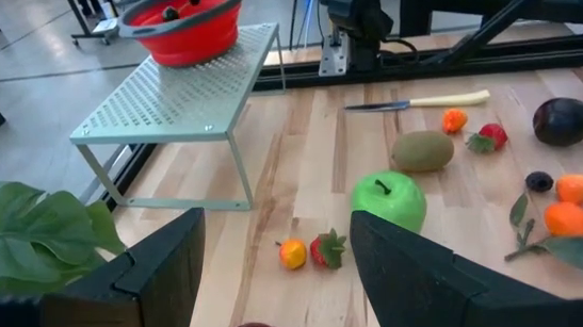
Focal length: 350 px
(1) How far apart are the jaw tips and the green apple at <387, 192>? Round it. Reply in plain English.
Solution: 0.27 metres, roughly.
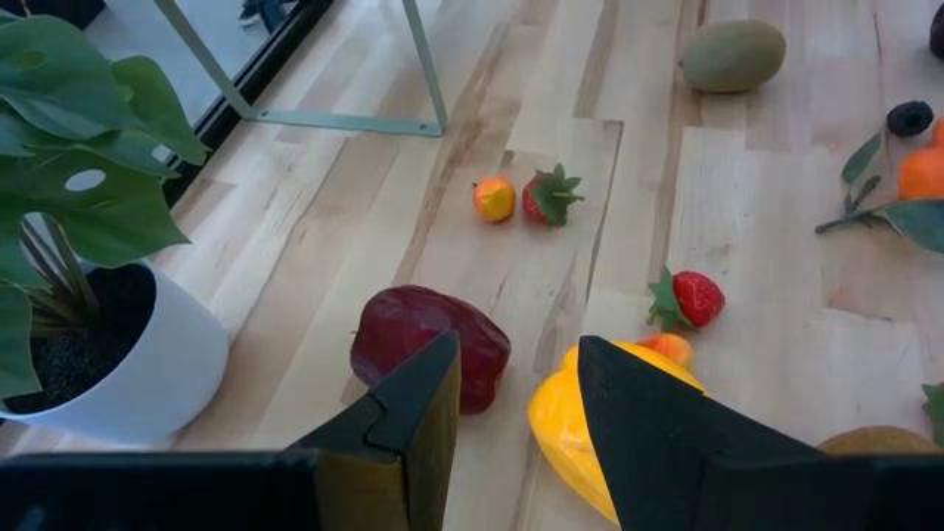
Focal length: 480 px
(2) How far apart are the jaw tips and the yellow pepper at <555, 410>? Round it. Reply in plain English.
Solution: 0.11 metres, roughly.
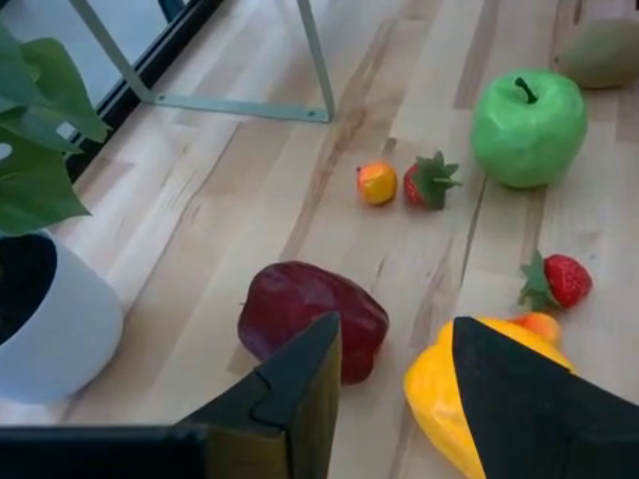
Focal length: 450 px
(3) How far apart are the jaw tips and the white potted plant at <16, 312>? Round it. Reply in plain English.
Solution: 0.24 metres, roughly.
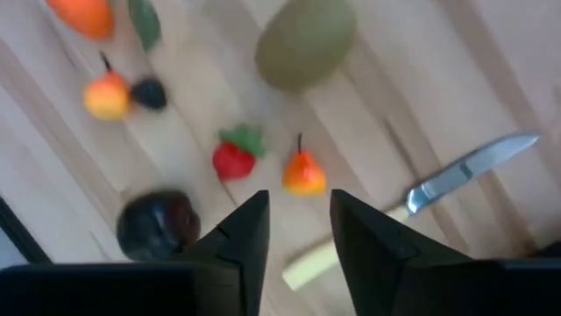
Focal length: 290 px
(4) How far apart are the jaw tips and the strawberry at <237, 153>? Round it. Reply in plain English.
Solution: 0.11 metres, roughly.
